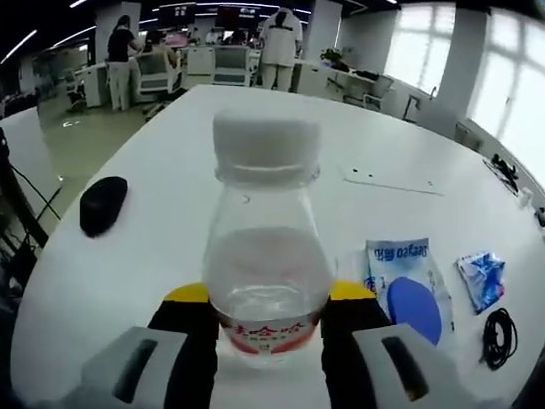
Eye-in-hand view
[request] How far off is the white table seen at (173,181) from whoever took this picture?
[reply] around 29.5 cm
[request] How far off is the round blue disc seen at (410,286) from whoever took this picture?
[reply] around 19.6 cm
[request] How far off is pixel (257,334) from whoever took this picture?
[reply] around 7.9 cm
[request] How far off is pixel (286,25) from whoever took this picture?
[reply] around 176.1 cm
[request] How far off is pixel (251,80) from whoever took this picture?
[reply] around 232.2 cm
